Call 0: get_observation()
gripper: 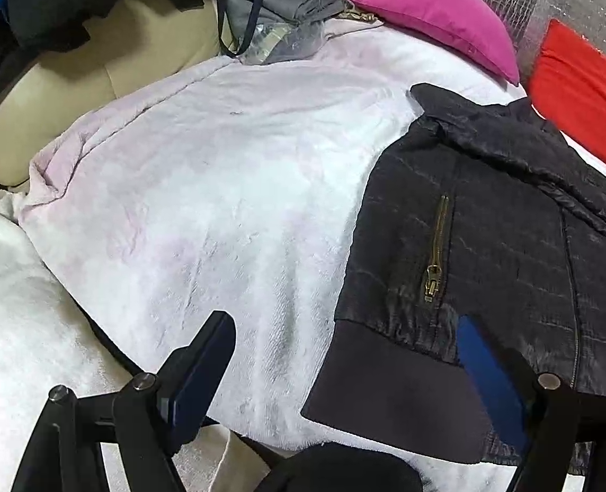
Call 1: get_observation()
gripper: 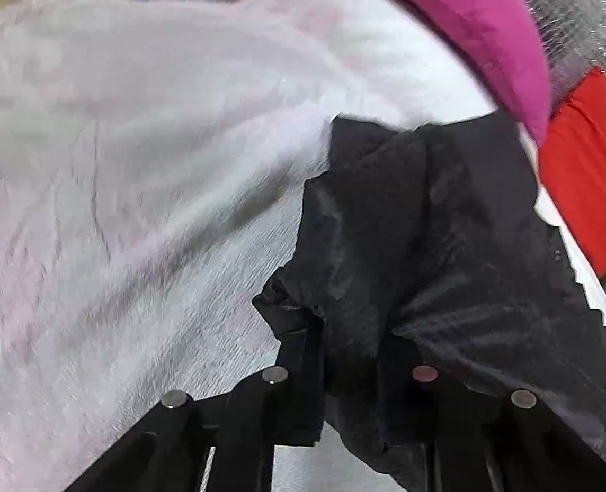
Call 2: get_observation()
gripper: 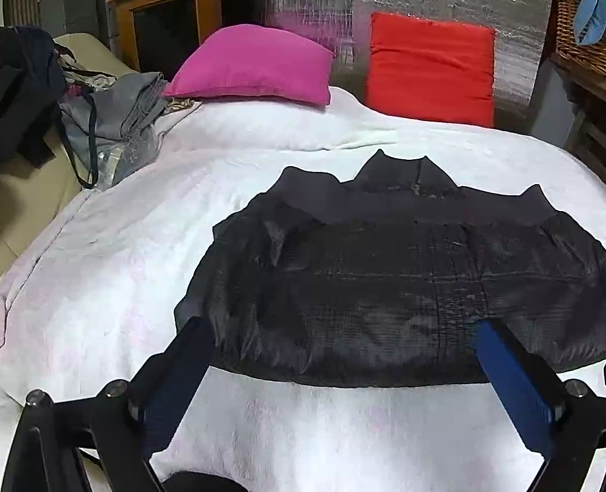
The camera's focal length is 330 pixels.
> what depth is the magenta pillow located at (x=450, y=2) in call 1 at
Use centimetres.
26.0 cm
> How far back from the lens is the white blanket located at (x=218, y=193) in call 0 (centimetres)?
30.6 cm
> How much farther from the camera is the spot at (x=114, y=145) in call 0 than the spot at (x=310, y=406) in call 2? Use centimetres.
7.1 cm
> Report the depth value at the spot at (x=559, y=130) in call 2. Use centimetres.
88.0 cm
